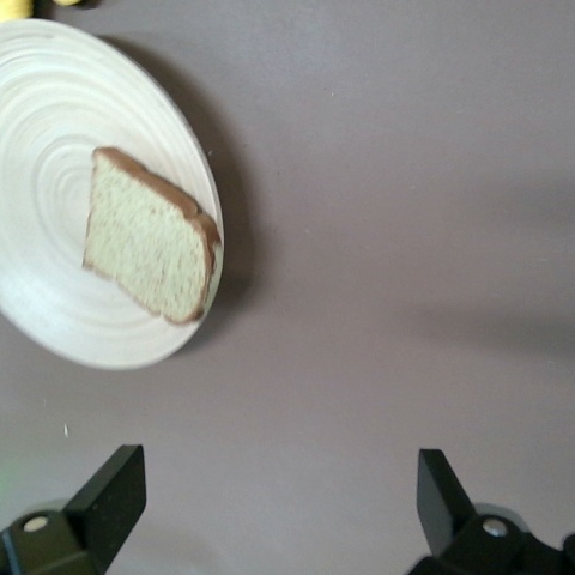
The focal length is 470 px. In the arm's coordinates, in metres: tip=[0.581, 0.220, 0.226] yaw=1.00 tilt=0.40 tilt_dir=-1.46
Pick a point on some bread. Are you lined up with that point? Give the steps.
Bread: pixel (151, 242)
Spot straight below the gripper: (389, 265)
Error right in the picture ≈ -0.186 m
Error up in the picture ≈ 0.018 m
Picture right, in the arm's axes = (cos(yaw), sin(yaw)) = (cos(1.00), sin(1.00)) = (0.540, 0.841)
Picture up, in the arm's axes = (-sin(yaw), cos(yaw)) = (-0.841, 0.540)
Move = error right × picture right + error up × picture up = -0.186 × (0.540, 0.841) + 0.018 × (-0.841, 0.540) = (-0.116, -0.147) m
New position = tip + move = (0.581, 0.220) + (-0.116, -0.147) = (0.465, 0.073) m
Distance to move = √((-0.116)² + (-0.147)²) = 0.187 m
Lined up (within 0.02 m)? 0.187 ≥ 0.02, so no
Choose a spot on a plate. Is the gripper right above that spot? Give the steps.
Plate: pixel (34, 92)
Spot straight below the gripper: (389, 265)
Error right in the picture ≈ -0.299 m
Error up in the picture ≈ 0.135 m
Picture right, in the arm's axes = (cos(yaw), sin(yaw)) = (cos(1.00), sin(1.00)) = (0.540, 0.841)
Picture up, in the arm's axes = (-sin(yaw), cos(yaw)) = (-0.841, 0.540)
Move = error right × picture right + error up × picture up = -0.299 × (0.540, 0.841) + 0.135 × (-0.841, 0.540) = (-0.275, -0.179) m
New position = tip + move = (0.581, 0.220) + (-0.275, -0.179) = (0.306, 0.041) m
Distance to move = √((-0.275)² + (-0.179)²) = 0.328 m
Lined up (within 0.02 m)? 0.328 ≥ 0.02, so no
